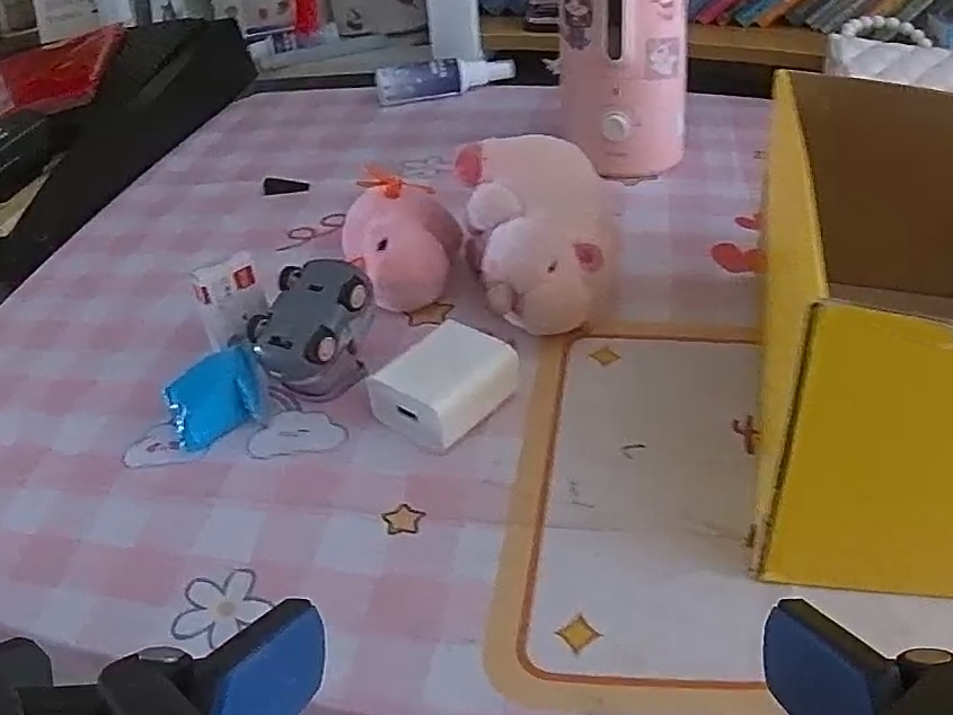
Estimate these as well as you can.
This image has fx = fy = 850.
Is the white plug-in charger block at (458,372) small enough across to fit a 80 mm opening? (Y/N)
Y
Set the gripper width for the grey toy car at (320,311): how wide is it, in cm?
5
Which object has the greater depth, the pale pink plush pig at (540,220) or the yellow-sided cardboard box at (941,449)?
pale pink plush pig
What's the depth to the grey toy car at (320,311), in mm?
358
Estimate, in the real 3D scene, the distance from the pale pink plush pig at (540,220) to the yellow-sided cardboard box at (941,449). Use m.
0.22
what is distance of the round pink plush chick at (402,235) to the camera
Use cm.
41
